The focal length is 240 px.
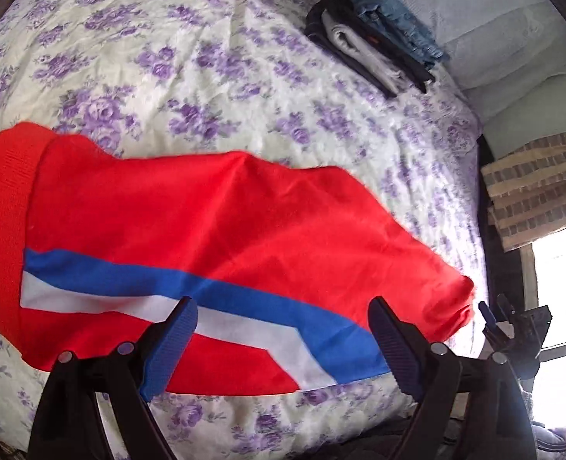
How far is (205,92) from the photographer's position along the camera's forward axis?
0.183 meters

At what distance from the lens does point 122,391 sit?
1.77 inches

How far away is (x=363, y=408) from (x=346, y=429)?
0.095ft

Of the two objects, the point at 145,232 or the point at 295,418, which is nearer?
the point at 145,232

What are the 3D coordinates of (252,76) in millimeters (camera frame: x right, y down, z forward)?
(-33, -168, 219)

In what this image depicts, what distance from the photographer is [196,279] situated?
138 millimetres

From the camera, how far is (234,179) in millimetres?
164

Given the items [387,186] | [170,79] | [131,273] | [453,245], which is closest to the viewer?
[131,273]

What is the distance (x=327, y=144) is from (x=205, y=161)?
0.156 metres

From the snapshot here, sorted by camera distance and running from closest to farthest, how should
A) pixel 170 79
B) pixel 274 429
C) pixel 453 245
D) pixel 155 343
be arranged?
pixel 155 343
pixel 274 429
pixel 170 79
pixel 453 245

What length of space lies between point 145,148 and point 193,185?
0.049 meters

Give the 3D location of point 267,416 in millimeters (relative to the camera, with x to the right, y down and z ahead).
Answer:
(-12, 136, 135)

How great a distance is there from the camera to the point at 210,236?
14.9 cm

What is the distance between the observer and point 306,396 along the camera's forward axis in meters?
0.154

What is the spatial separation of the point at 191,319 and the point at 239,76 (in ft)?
0.758

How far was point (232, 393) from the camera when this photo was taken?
124 millimetres

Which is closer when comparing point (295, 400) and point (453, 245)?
point (295, 400)

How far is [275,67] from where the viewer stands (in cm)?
24.6

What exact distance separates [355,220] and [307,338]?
116 millimetres

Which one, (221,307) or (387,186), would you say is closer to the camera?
(221,307)

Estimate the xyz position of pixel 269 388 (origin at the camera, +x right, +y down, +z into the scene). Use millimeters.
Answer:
(-9, 108, 136)

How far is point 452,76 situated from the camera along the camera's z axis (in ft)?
1.882

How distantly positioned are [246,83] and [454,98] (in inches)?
31.55
